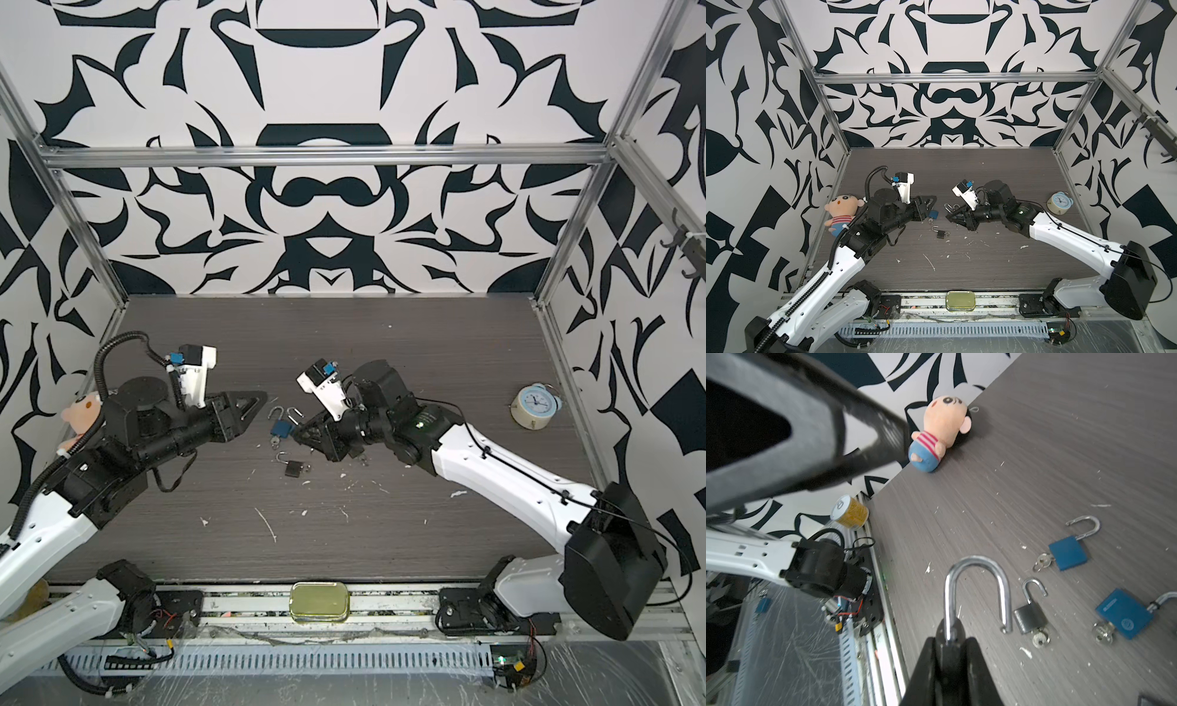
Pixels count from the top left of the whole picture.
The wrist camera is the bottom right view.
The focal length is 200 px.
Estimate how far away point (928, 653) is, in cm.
7.7
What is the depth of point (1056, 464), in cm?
34.5
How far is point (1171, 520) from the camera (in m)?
0.238
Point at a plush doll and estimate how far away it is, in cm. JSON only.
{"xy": [940, 436], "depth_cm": 44.9}
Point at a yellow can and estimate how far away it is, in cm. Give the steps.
Location: (849, 512)
Opposite edges: (843, 526), (857, 500)
Size in the image = √((857 − 843)² + (526 − 500)²) = 30 px
Physical size ≈ 7.4 cm
Distance = focal length × physical size ÷ size in the image = 200 × 7.4 ÷ 30 = 49.3 cm
